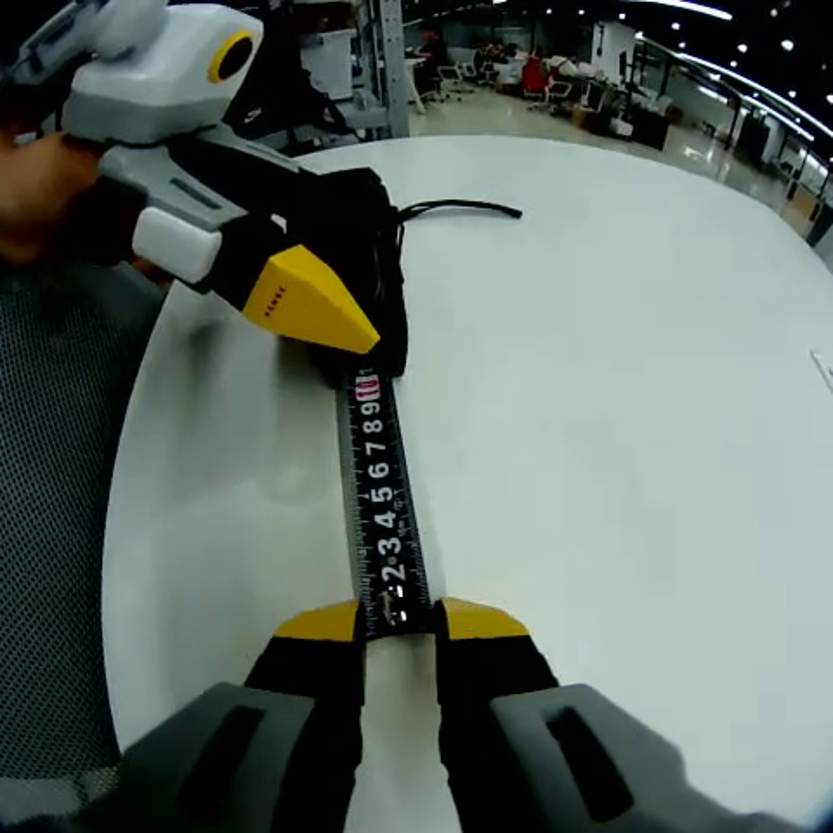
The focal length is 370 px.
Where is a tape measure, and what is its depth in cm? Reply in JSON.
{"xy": [384, 537], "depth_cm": 12.4}
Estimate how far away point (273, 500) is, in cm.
15.1
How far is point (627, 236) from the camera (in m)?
0.249
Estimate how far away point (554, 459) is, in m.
0.153
